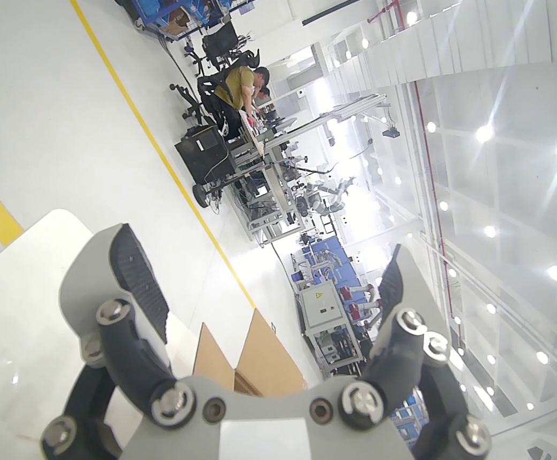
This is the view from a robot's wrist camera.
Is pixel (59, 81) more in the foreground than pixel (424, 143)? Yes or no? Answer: yes
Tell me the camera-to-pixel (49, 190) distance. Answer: about 1.04 m
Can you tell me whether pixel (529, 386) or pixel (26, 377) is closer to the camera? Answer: pixel (26, 377)
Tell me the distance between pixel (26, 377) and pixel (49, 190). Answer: about 1.10 m
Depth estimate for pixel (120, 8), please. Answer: about 2.48 m
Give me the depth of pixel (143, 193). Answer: about 1.72 m
